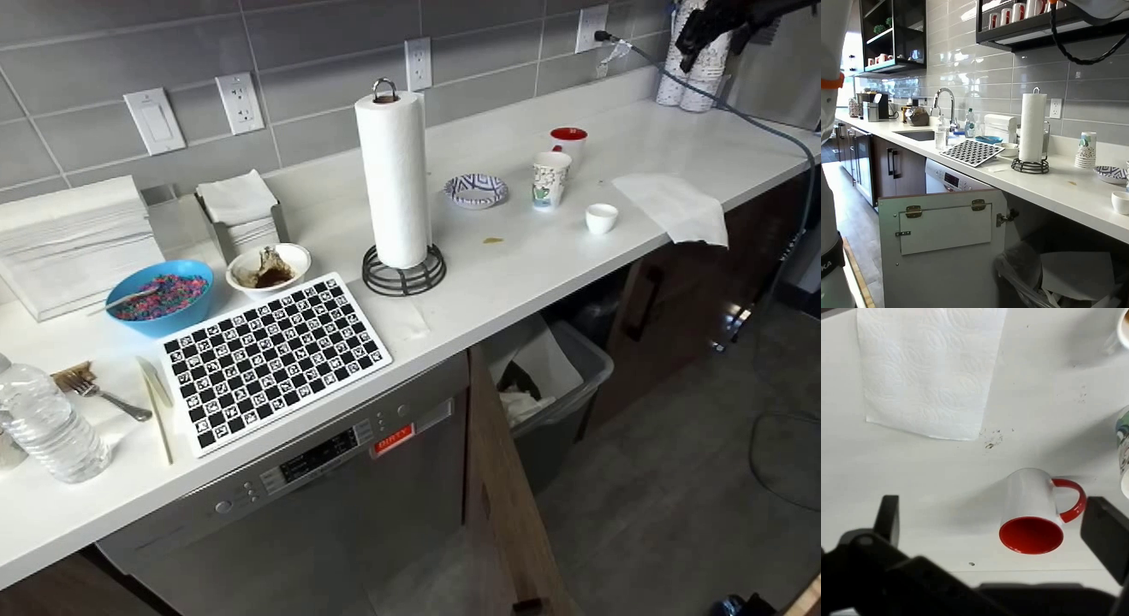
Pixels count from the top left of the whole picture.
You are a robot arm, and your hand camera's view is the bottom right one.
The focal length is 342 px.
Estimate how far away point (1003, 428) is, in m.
0.499
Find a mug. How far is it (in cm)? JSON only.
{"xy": [1028, 499], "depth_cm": 48.8}
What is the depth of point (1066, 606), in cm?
8.8
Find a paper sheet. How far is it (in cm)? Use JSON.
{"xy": [930, 373], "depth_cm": 46.0}
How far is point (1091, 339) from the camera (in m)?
0.392
